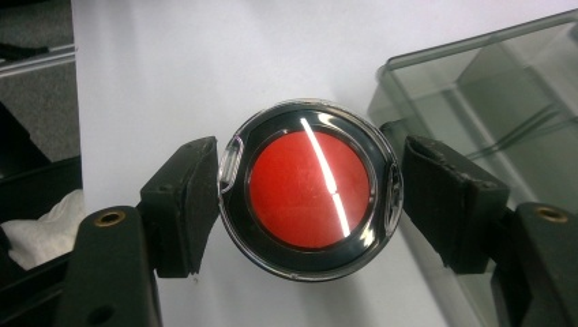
What's the depth of the round red-faced case in this frame?
A. 5.6 cm B. 8.6 cm
B
How wide is the round red-faced case where the fingers would close on it?
A. 5.4 cm B. 7.7 cm C. 11.1 cm
A
